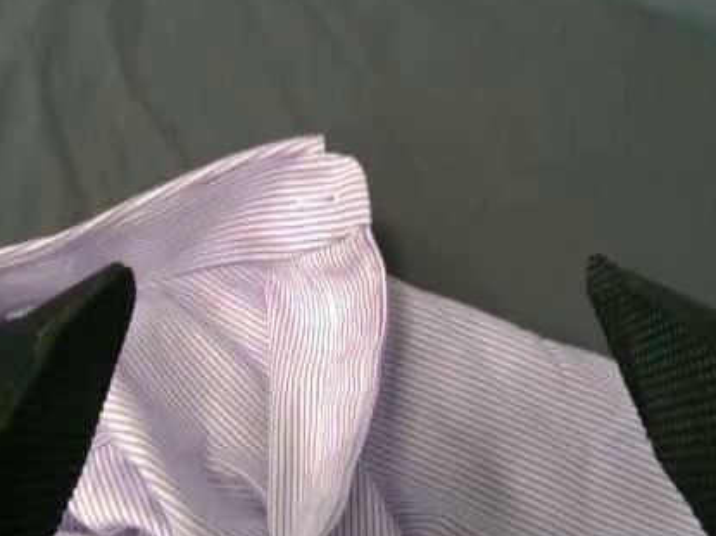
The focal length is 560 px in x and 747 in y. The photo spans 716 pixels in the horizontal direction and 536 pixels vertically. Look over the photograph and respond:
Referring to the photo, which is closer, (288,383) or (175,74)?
(288,383)

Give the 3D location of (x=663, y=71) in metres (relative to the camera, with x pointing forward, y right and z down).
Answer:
(0.318, 0.166, -0.080)

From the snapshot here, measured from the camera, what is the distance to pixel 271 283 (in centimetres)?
22.0

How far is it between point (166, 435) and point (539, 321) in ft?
0.521

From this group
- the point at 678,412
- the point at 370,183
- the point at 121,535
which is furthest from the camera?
the point at 370,183

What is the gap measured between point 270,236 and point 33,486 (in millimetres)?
148

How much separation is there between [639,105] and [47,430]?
0.309 meters

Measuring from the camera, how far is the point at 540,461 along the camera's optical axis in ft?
0.658

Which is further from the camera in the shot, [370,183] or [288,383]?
[370,183]

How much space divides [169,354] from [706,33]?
1.053 ft

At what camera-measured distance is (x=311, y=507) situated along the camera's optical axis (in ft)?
0.566

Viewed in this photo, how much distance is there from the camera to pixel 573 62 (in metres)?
0.320

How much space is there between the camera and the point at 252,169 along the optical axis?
217 millimetres

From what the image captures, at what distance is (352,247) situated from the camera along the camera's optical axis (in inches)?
8.37

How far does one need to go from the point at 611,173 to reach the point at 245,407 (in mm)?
200

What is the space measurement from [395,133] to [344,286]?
0.106m

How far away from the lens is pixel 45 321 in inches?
3.55

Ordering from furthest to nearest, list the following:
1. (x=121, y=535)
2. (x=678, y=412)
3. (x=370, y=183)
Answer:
(x=370, y=183) → (x=121, y=535) → (x=678, y=412)

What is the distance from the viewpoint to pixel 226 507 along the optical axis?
18.3cm

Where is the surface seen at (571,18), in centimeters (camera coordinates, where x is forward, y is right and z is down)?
(33.7, 12.4, -10.9)

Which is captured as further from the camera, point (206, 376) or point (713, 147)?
point (713, 147)

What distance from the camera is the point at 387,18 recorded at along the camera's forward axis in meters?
0.332

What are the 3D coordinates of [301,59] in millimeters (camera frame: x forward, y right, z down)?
(313, -33, -88)
